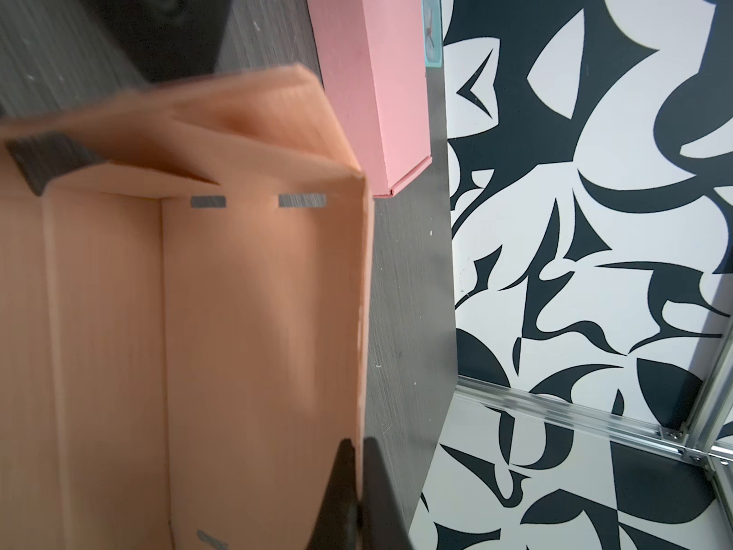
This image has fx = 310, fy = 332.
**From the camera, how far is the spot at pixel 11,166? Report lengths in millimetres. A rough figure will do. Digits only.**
93

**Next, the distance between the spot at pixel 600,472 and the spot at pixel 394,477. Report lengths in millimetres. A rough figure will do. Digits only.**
435

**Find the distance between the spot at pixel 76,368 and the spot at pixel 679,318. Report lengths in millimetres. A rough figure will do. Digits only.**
728

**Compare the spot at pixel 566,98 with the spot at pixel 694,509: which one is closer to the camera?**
spot at pixel 566,98

